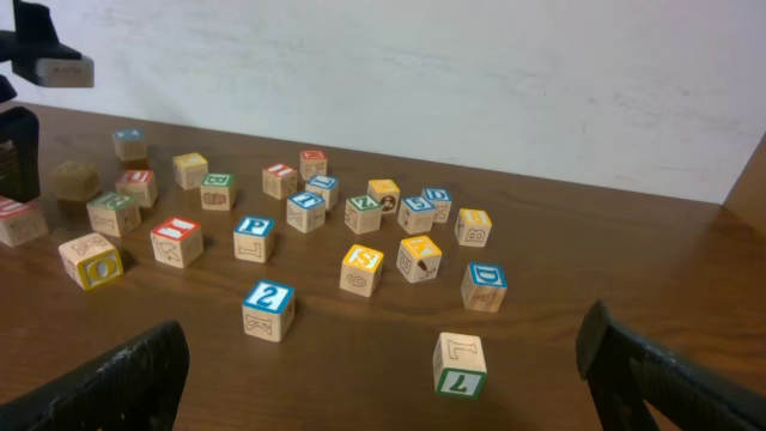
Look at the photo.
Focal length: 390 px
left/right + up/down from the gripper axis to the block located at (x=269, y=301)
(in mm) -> left by 81 mm, down by 104 mm
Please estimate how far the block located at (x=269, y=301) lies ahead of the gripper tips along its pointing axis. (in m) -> 0.159 m
